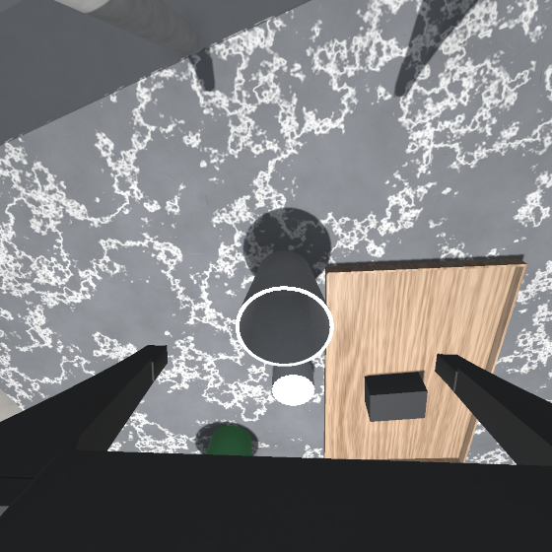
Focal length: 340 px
(1) Needed: the hand-frame displacement taking the fingertips to the block at (395, 396).
Solution: 125 mm right, then 155 mm down, then 229 mm forward
(2) Estimate how much forward motion is left before the fingertips come level with the cap at (293, 383).
Solution: 228 mm
(3) Is the cup at (284, 312) positioned less than 89 mm from the arm's fingertips?
Solution: no
